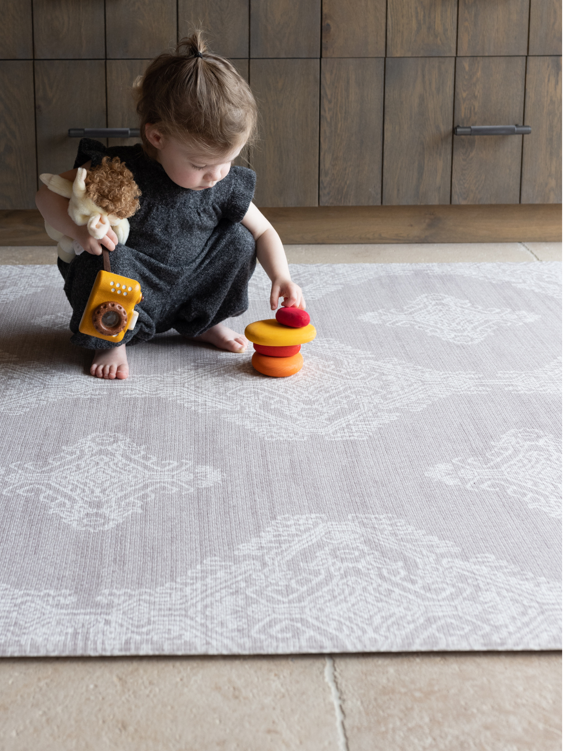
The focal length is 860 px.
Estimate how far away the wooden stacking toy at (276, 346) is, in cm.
119.3
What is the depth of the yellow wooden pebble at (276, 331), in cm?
118.4
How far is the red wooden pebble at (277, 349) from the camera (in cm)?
119.3
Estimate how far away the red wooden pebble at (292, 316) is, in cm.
120.0
